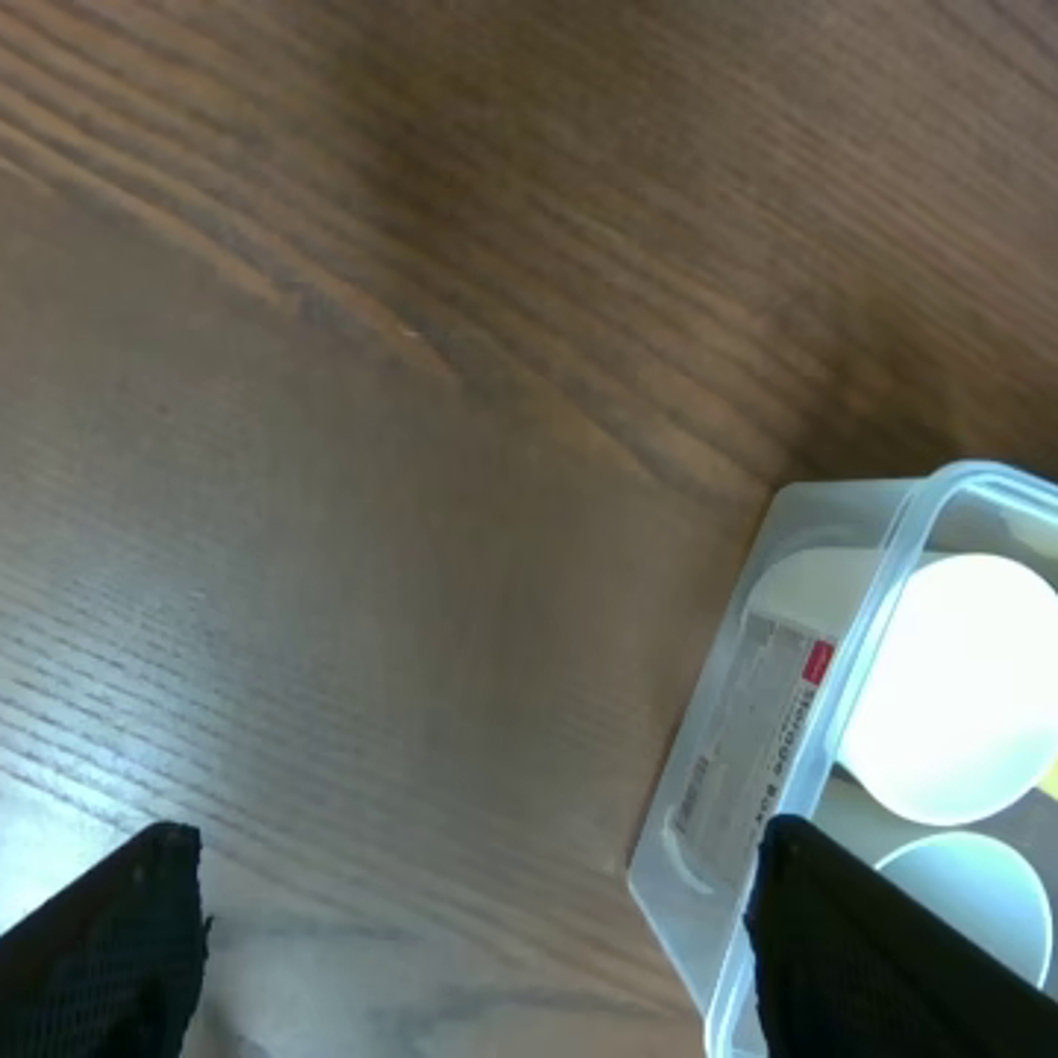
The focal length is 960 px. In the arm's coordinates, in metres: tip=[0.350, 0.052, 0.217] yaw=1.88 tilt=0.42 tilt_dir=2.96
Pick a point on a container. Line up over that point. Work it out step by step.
Container: pixel (780, 680)
Where the gripper would land: (311, 574)
Error right in the picture: about 0.134 m
Error up in the picture: about -0.026 m
Picture right, in the arm's axes = (cos(yaw), sin(yaw)) = (cos(1.88), sin(1.88)) = (-0.304, 0.953)
Picture up, in the arm's axes = (-sin(yaw), cos(yaw)) = (-0.953, -0.304)
Move = error right * picture right + error up * picture up = 0.134 * (-0.304, 0.953) + (-0.026) * (-0.953, -0.304) = (-0.016, 0.136) m
Target = tip + move = (0.350, 0.052) + (-0.016, 0.136) = (0.334, 0.188) m
Distance to move = sqrt((-0.016)^2 + 0.136^2) = 0.137 m
Lined up before the move (within 0.02 m)? 0.137 >= 0.02, so no
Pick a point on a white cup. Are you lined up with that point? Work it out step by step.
White cup: pixel (962, 721)
Where the gripper would land: (311, 574)
Error right in the picture: about 0.179 m
Error up in the picture: about -0.034 m
Picture right, in the arm's axes = (cos(yaw), sin(yaw)) = (cos(1.88), sin(1.88)) = (-0.304, 0.953)
Picture up, in the arm's axes = (-sin(yaw), cos(yaw)) = (-0.953, -0.304)
Move = error right * picture right + error up * picture up = 0.179 * (-0.304, 0.953) + (-0.034) * (-0.953, -0.304) = (-0.022, 0.181) m
Target = tip + move = (0.350, 0.052) + (-0.022, 0.181) = (0.328, 0.233) m
Distance to move = sqrt((-0.022)^2 + 0.181^2) = 0.182 m
Lined up (within 0.02 m)? 0.182 >= 0.02, so no
